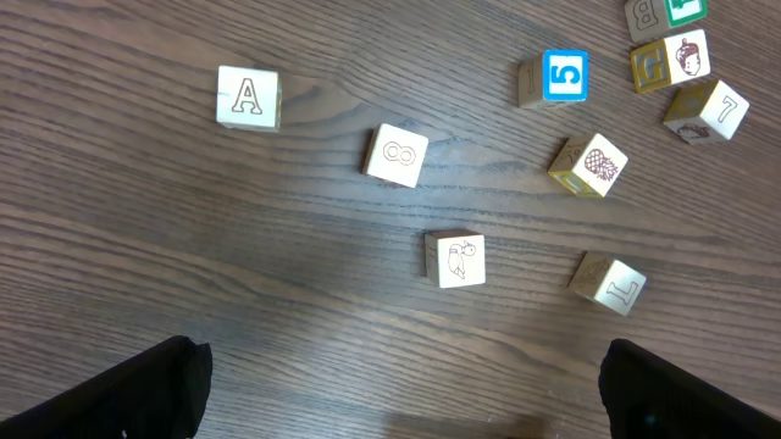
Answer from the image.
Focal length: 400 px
If the white-faced cube near (248, 87) were slid straight toward the owl cube near (590, 164), would it move left or right across the image?
Answer: Right.
With y measured downward from the top of the image, whose center has the lower y number, the white-faced cube near (248, 87) or the owl cube near (590, 164)?
Answer: The white-faced cube.
Measuring sideways from the white-faced cube near (248, 87), which edge of the frame, right or left, could a ruler reach in the shortest distance?
Answer: Left.
Cropping in from just one edge, from which edge, top or bottom, would the owl cube near (590, 164) survive longer than the white-faced cube near (248, 87)?
Answer: Top.
